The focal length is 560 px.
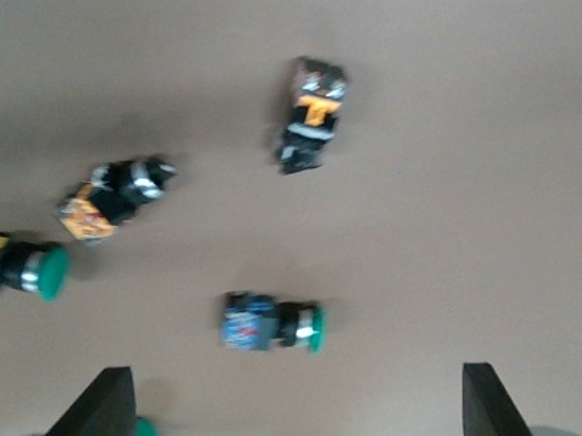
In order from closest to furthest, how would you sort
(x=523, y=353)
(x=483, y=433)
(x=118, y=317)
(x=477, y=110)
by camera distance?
(x=483, y=433)
(x=477, y=110)
(x=118, y=317)
(x=523, y=353)

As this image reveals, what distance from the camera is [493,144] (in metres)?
0.402

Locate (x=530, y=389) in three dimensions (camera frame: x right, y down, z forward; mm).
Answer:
(232, 165, 534)

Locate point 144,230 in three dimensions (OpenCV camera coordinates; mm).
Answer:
(-107, 9, 423)

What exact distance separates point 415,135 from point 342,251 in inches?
4.29

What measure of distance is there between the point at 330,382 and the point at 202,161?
24.0cm

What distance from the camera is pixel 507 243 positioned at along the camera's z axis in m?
0.447

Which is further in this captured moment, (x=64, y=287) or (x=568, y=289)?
(x=568, y=289)

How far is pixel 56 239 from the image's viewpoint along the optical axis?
1.387 ft

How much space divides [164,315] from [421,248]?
213 millimetres

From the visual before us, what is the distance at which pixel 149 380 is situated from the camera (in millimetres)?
498

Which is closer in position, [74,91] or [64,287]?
[74,91]

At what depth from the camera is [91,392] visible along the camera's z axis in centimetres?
14.1

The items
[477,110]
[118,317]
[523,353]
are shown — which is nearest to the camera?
[477,110]

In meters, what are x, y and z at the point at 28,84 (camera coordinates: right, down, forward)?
(-0.168, -0.087, 0.364)

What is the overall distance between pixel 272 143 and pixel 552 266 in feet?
0.862

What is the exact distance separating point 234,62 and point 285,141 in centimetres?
6.2

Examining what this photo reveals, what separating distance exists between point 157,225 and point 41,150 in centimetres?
9.4

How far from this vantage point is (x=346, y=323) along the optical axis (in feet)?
1.572

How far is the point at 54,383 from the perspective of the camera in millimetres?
493

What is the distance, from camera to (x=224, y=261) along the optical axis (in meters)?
0.440

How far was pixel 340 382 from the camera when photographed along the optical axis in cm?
51.3

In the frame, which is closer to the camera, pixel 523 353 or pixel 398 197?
pixel 398 197
